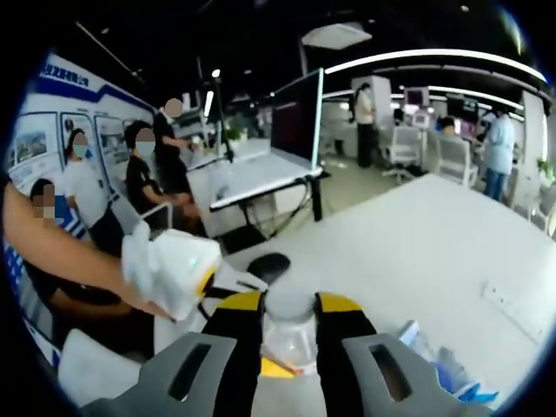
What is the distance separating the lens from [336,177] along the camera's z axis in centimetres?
298.1

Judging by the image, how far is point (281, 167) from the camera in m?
0.484

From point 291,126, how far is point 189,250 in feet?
1.534

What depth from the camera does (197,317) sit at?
0.135 metres

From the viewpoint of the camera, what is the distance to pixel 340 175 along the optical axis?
3043 millimetres

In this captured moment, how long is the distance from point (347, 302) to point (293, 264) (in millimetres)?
289

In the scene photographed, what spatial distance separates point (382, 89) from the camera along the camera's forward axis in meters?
3.376

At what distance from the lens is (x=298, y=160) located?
0.467m

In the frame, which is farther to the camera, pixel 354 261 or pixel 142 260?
pixel 354 261

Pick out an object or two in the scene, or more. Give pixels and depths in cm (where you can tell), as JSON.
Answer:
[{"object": "cap", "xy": [289, 304]}, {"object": "black mouse", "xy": [268, 265], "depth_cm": 34.4}]

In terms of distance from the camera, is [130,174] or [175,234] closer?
[175,234]

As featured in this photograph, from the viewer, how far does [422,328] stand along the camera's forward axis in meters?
0.182

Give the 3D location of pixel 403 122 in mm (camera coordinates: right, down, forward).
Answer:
(2134, -1639, 2587)

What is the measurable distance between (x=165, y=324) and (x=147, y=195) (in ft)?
4.068

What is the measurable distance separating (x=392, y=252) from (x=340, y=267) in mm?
125

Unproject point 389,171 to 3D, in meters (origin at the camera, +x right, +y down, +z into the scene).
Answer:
(1.750, -0.681, 2.745)

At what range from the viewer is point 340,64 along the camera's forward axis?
346.9 cm

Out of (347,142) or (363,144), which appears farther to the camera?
(347,142)
